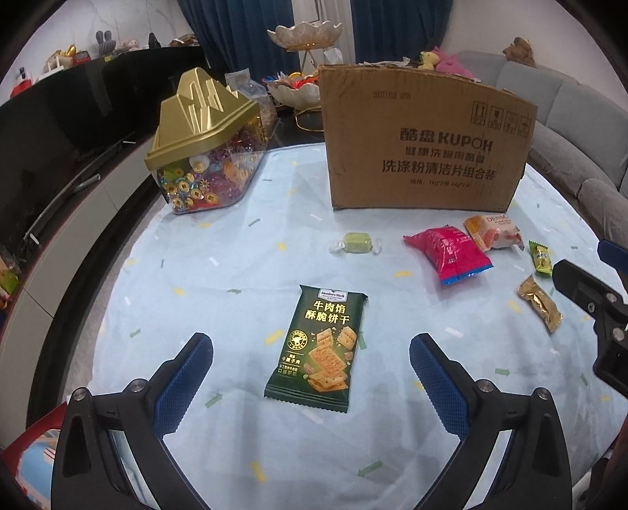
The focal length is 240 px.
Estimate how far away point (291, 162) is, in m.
0.359
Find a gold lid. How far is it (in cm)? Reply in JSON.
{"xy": [203, 114], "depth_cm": 22.6}
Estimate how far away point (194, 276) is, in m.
0.219
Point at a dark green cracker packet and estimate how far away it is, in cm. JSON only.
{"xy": [313, 372], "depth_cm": 14.0}
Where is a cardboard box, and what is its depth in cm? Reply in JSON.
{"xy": [411, 137], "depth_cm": 18.4}
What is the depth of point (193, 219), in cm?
28.6
